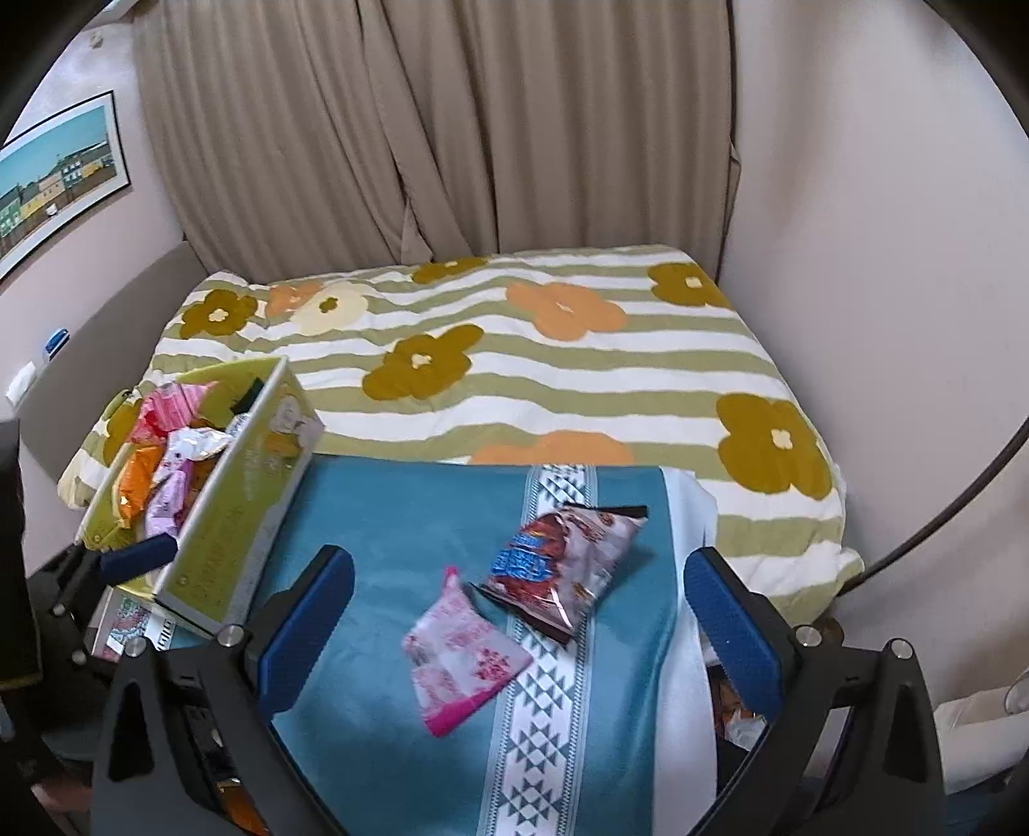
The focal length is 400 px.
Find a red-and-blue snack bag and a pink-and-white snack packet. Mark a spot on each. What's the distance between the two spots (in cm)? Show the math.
Red-and-blue snack bag: at (560, 566), depth ≈ 26.5 cm
Pink-and-white snack packet: at (460, 650), depth ≈ 26.4 cm
Offset in the image plane ≈ 10.0 cm
Depth offset = 26.5 - 26.4 = 0.1 cm
Total distance = √(offset in the image plane² + depth offset²) = √(10.0² + 0.1²) = 10.0 cm
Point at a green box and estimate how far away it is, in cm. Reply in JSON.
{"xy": [232, 515], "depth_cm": 29.6}
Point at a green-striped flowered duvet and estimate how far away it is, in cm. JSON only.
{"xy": [515, 361], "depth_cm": 76.4}
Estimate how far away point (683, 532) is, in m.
0.332
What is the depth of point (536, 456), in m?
0.606
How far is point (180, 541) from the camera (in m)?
0.230
